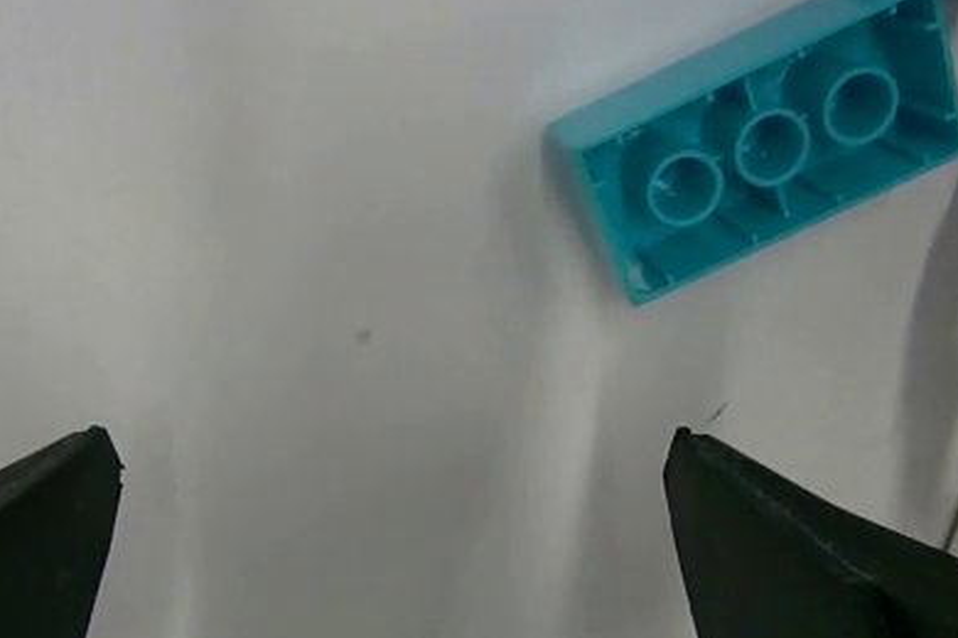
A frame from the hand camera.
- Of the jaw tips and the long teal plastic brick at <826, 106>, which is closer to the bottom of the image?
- the jaw tips
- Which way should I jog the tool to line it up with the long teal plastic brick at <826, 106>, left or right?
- right
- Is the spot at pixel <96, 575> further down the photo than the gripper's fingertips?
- yes
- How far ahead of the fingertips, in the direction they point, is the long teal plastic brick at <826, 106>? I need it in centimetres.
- about 4.8 centimetres
